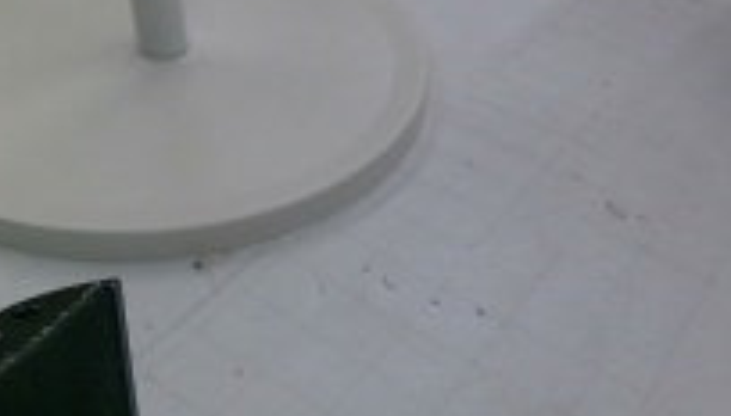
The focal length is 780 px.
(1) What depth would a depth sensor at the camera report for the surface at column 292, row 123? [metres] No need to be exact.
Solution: Around 0.29 meters.
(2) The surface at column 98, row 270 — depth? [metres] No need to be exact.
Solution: Around 0.25 meters.
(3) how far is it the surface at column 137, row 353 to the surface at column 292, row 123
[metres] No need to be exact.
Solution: Around 0.11 meters.
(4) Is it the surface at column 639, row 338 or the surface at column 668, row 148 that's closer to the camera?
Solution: The surface at column 639, row 338.
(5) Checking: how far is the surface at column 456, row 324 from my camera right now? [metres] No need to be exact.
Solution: Around 0.24 meters.
